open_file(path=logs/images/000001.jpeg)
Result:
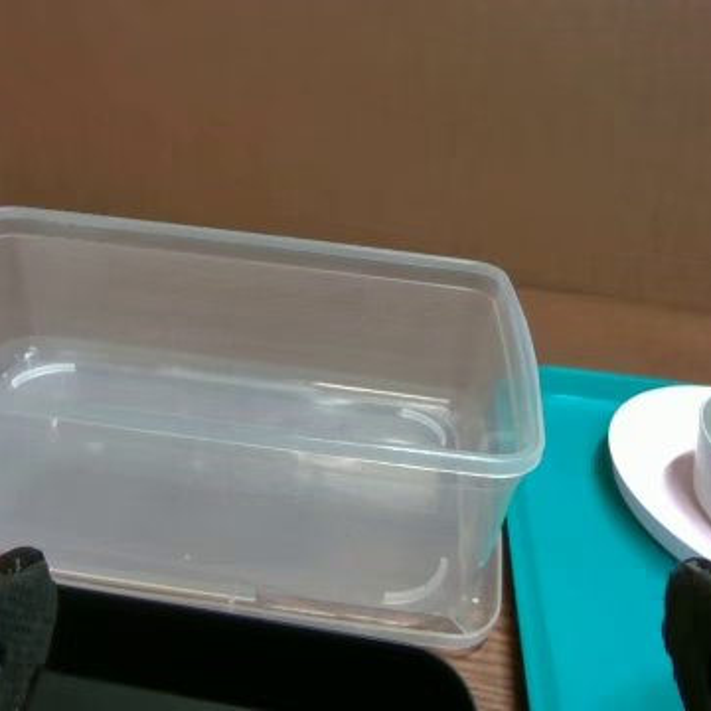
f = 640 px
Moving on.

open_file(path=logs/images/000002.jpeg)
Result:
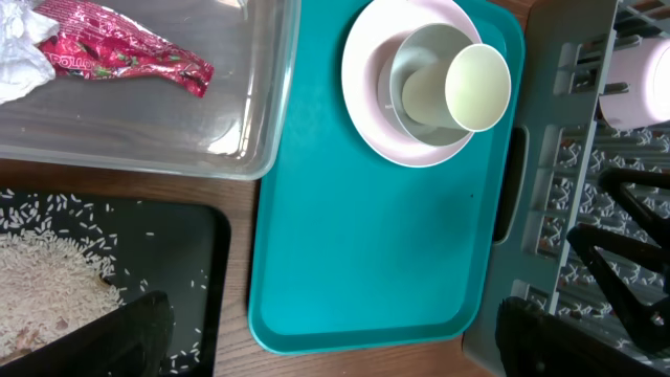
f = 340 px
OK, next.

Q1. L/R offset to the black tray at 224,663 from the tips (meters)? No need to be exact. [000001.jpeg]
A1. Left by 0.05 meters.

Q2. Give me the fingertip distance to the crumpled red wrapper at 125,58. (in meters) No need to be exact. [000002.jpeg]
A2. 0.26 meters.

